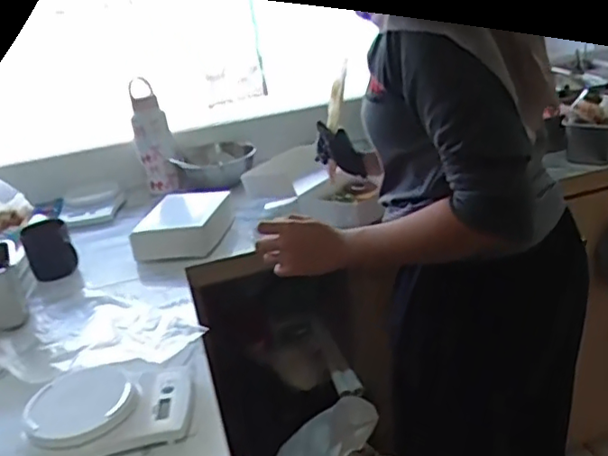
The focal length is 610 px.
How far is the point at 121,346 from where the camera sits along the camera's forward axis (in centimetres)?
86.1

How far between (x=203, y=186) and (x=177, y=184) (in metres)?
0.062

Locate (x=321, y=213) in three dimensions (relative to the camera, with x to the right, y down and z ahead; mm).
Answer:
(34, -29, 1190)

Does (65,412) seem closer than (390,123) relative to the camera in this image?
Yes

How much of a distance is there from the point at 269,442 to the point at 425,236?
0.775 metres

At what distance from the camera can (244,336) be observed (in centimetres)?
131.4

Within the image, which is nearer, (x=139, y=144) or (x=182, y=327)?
(x=182, y=327)

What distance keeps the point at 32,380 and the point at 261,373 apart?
59.7 centimetres

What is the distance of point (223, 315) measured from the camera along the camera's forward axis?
1.305 m

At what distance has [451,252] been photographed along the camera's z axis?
2.456 feet

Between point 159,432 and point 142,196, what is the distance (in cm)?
82.6

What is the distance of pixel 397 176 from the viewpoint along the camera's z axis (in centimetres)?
87.6

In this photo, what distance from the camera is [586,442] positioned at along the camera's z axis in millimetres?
1558

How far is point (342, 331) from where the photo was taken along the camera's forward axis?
4.304ft

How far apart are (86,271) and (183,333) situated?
0.439 metres

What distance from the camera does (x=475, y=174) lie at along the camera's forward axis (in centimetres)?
69.3

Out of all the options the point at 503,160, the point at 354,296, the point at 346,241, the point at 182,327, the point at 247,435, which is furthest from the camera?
the point at 247,435

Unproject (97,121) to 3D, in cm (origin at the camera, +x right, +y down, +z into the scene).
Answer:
(-45.9, -23.8, 136.4)

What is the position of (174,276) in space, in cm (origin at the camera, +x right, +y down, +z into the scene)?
(-22.9, 8.5, 108.2)

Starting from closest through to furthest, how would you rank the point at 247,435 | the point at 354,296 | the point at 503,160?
the point at 503,160
the point at 354,296
the point at 247,435

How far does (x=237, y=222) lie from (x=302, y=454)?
46.2 cm

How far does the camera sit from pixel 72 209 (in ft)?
4.338

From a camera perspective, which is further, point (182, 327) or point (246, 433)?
point (246, 433)
